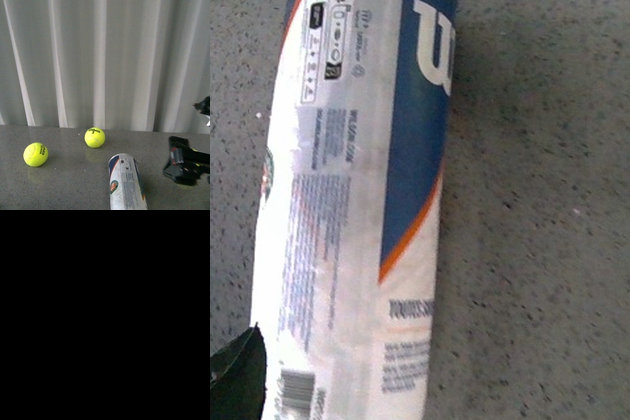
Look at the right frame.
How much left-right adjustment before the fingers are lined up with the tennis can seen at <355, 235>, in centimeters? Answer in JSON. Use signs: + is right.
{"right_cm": -3.5}

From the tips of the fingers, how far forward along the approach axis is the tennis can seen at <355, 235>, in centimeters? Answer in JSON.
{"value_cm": 8.5}

